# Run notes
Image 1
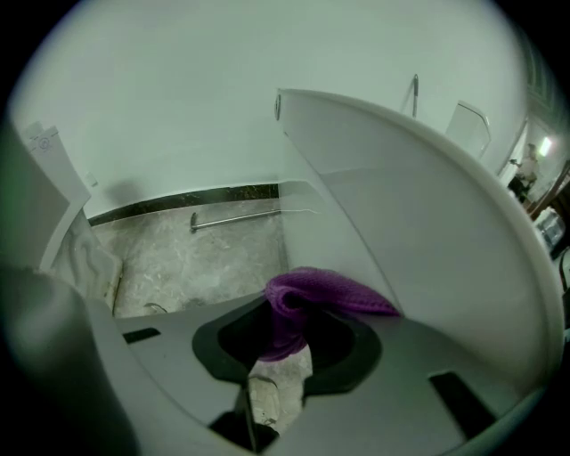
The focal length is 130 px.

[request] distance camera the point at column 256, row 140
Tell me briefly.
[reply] About 52.2 centimeters from the camera.
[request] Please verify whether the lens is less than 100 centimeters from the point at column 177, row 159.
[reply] yes
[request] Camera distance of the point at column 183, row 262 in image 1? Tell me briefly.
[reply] The point at column 183, row 262 in image 1 sits about 49.4 centimeters away.
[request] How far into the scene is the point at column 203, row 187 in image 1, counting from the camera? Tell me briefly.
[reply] About 63.8 centimeters from the camera.
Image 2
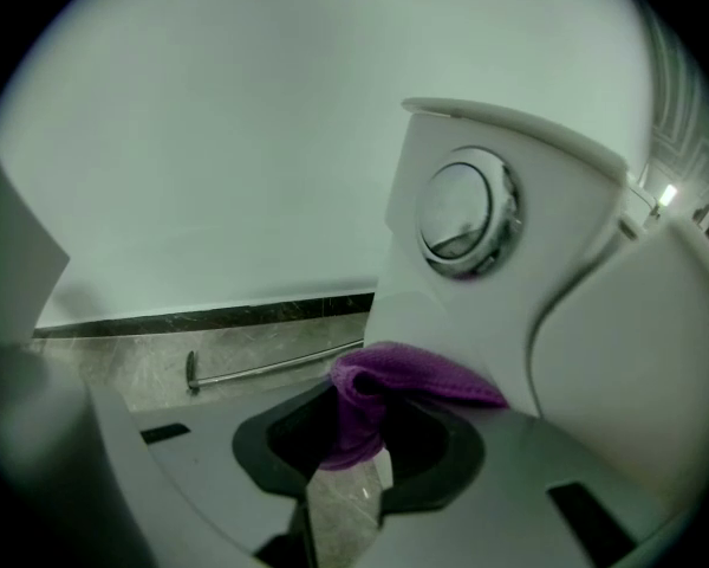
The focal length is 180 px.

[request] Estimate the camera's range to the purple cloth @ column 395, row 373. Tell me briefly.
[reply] It's 8.7 centimeters away.
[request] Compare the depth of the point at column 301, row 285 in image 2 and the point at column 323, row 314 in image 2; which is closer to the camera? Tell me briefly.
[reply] The point at column 301, row 285 in image 2, I think.
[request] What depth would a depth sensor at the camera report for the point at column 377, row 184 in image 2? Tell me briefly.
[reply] Approximately 35.6 centimeters.
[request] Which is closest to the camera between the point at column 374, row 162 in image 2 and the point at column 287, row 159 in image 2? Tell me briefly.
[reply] Should be the point at column 287, row 159 in image 2.
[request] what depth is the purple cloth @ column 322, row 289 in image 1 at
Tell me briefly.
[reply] The depth is 8.8 centimeters.
